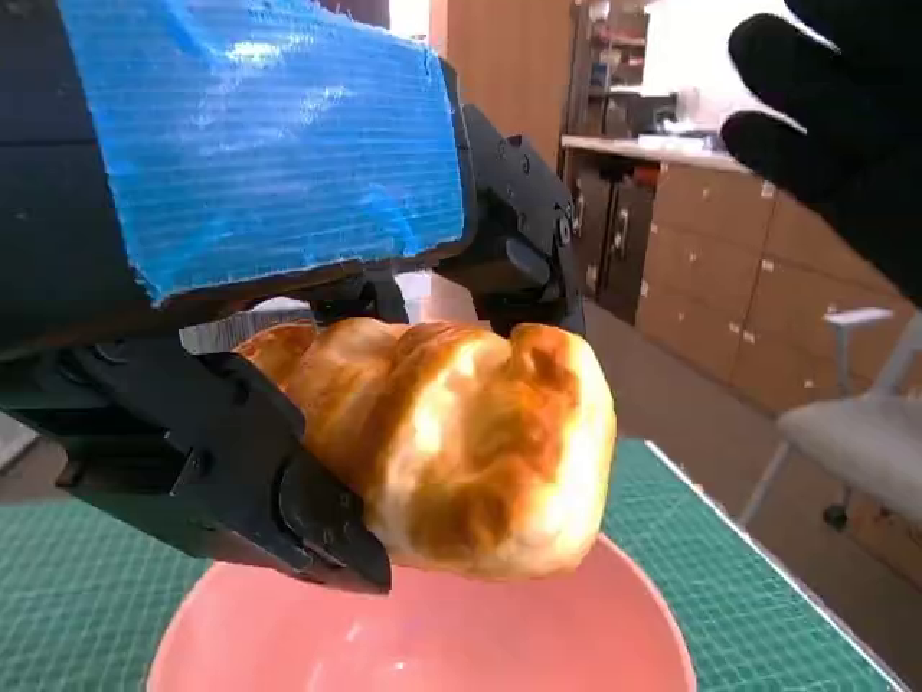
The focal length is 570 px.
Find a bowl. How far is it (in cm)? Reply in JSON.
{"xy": [591, 627], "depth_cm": 26.7}
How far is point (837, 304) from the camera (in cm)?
182.7
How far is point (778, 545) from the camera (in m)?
1.506
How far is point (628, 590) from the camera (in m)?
0.255
